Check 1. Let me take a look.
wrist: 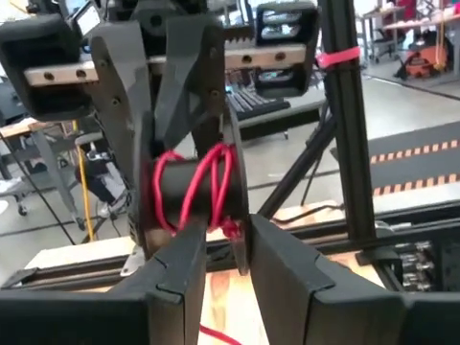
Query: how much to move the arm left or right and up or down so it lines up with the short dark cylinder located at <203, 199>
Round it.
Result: left by 1 centimetre; up by 1 centimetre
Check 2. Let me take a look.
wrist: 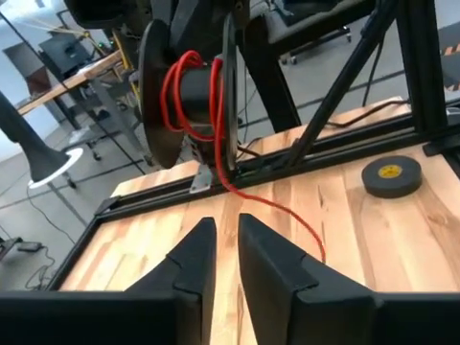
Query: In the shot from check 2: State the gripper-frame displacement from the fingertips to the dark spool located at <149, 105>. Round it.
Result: left by 3 centimetres; up by 4 centimetres; forward by 4 centimetres
